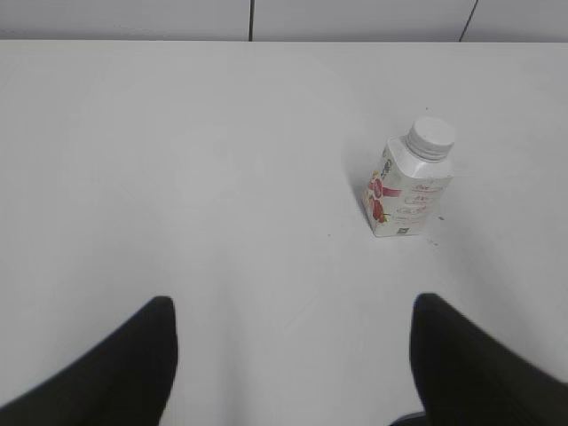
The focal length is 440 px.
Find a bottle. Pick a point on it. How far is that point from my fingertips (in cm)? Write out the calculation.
Where the fingertips would meet: pixel (294, 327), depth ≈ 12.0 cm
Bottle: pixel (407, 188), depth ≈ 37.4 cm
Forward = object depth − fingertip depth = 37.4 − 12.0 = 25.4 cm
Right of the fingertips ≈ 10.3 cm
Down from the fingertips ≈ -4.4 cm
Straight-line distance = √(forward² + right² + down²) = √(25.4² + 10.3² + (-4.4)²) = 27.8 cm
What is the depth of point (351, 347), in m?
0.359
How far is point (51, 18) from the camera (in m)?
0.637
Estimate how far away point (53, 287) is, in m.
0.377
